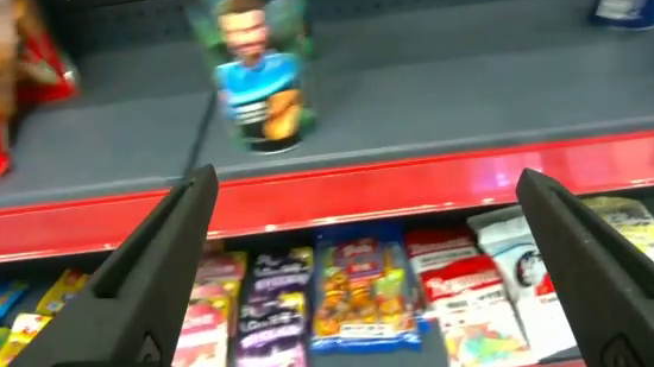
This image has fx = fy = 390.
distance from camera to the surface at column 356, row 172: 11 in.
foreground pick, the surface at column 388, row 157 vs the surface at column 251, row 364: The surface at column 388, row 157.
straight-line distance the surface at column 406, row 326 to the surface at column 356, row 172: 15 in.
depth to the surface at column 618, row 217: 27 in.
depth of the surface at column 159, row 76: 17 in.
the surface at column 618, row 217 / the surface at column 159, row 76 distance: 31 in.
